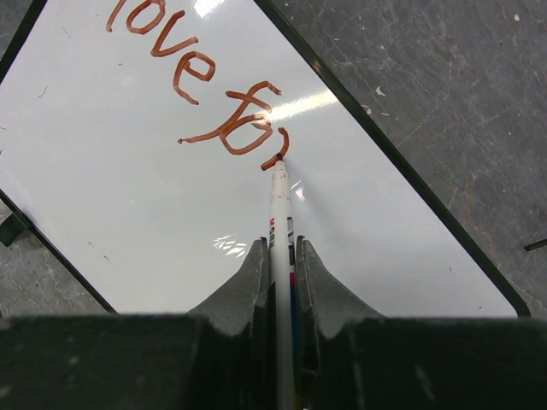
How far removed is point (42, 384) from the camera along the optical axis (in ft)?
0.103

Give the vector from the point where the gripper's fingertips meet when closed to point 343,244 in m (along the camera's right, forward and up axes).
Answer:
(0.030, 0.036, -0.003)

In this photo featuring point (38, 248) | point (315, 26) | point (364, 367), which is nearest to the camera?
point (364, 367)

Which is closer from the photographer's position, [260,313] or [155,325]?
[155,325]

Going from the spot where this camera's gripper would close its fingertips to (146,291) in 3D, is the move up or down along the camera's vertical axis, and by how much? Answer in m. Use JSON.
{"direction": "down", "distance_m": 0.038}

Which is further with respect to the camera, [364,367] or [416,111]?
[416,111]

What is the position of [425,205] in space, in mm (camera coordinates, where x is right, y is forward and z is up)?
(70, 167, 0)

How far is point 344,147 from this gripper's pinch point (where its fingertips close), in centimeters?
5.5

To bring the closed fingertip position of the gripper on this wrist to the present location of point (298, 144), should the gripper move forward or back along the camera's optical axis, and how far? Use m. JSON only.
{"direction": "forward", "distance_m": 0.026}

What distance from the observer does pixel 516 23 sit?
0.398 meters

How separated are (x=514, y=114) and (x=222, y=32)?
0.354 metres

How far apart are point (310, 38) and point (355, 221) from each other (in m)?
0.227

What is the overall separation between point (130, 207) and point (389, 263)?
0.150 metres

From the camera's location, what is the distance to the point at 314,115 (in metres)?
0.168

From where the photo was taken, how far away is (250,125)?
0.592 feet

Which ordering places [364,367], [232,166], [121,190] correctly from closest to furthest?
1. [364,367]
2. [232,166]
3. [121,190]

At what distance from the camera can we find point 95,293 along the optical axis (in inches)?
9.93

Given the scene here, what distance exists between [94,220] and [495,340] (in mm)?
240

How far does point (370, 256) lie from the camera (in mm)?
183

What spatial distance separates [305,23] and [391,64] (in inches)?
3.66

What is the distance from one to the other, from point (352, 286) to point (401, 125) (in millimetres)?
215

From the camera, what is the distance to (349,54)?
347 mm

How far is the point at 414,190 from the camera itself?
16.6cm

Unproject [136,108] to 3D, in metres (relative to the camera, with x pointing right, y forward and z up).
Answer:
(-0.072, 0.198, 0.051)

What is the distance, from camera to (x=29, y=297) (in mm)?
271

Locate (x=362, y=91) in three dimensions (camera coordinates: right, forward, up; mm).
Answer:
(85, 346, 107)
